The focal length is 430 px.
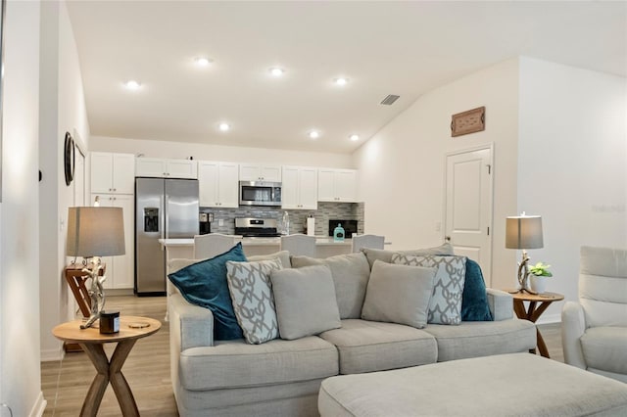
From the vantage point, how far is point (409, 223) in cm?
641

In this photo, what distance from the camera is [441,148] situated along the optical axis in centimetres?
578

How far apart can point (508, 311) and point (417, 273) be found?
0.78m

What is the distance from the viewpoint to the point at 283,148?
26.0ft

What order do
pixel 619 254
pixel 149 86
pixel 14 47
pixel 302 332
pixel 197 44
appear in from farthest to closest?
pixel 149 86
pixel 197 44
pixel 619 254
pixel 302 332
pixel 14 47

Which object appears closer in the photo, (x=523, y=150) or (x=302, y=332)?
(x=302, y=332)

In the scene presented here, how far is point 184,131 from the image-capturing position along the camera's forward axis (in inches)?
271

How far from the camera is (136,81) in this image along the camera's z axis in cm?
539

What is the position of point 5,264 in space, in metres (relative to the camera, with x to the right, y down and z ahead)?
(-1.33, 0.24, 1.86)

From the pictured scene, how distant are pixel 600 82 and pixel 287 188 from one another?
15.6ft

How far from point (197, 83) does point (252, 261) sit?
11.3 feet

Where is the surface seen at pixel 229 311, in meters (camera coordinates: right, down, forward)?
(-0.49, 0.60, 2.53)

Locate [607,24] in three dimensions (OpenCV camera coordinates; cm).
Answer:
(280, -175, 411)

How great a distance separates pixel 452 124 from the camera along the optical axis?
5.56 metres

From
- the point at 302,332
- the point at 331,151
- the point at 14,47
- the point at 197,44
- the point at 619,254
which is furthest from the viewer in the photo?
the point at 331,151

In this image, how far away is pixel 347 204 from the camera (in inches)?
331

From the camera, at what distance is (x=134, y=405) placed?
2.31m

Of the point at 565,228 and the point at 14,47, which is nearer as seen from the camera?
the point at 14,47

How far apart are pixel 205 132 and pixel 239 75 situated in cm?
189

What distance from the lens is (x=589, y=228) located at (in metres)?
5.10

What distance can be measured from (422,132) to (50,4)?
459 cm

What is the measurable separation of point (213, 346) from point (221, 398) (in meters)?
0.27

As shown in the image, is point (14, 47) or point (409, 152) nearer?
point (14, 47)
